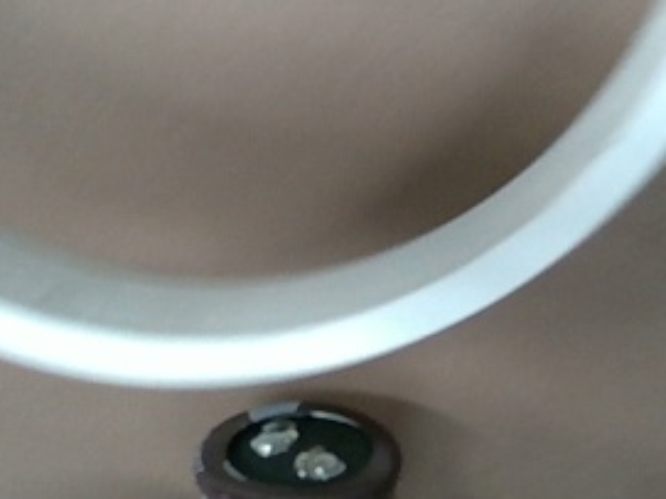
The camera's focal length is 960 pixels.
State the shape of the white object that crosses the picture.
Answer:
A curved arc, like part of a ring
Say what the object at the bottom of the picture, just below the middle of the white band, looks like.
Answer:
It is a dark, round, rimmed object with two small pale, shiny pieces inside it.
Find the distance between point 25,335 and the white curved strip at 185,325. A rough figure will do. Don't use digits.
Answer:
Two centimetres
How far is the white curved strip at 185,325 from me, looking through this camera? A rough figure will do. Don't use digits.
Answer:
Thirteen centimetres
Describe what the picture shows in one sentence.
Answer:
A blurry view of a plain brownish surface with a white curved band sweeping across it and a small dark round object holding two pale, shiny pieces near the bottom.
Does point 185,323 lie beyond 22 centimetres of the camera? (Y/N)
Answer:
N
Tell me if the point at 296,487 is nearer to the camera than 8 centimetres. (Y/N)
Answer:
N
